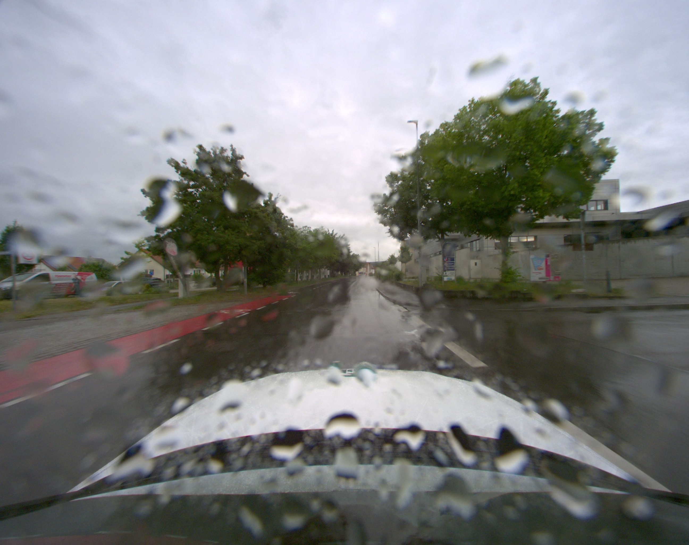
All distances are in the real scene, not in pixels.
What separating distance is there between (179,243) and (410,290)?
48.0 feet

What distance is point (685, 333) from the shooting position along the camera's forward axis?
488 cm

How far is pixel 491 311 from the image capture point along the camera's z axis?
873 centimetres

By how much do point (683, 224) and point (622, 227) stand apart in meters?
5.38

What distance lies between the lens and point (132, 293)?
1765cm

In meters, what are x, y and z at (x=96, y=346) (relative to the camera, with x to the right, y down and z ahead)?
(-5.40, 1.59, 5.51)

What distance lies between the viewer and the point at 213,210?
1577 cm

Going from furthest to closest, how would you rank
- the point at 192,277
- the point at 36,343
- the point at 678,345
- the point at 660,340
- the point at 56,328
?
the point at 192,277, the point at 56,328, the point at 36,343, the point at 660,340, the point at 678,345

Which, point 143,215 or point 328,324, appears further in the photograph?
point 143,215

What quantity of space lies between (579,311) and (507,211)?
658 cm

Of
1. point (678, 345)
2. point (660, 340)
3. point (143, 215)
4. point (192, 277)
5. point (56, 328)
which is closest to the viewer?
point (678, 345)

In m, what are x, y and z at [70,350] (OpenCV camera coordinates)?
(-5.69, 1.60, 5.26)

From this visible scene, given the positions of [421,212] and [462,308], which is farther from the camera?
[421,212]

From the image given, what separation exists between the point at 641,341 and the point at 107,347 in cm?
1036

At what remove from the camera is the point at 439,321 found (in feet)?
25.9

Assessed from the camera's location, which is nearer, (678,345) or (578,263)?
(678,345)

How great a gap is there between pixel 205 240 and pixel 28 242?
17.5m

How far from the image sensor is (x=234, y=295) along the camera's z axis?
15829mm

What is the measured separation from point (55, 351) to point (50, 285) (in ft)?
59.2

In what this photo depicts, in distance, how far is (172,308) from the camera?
11632 millimetres

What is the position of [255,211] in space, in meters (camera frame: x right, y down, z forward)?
(-5.73, -3.55, 15.75)

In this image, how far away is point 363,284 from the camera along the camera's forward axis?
60.1 metres

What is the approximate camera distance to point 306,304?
12346mm
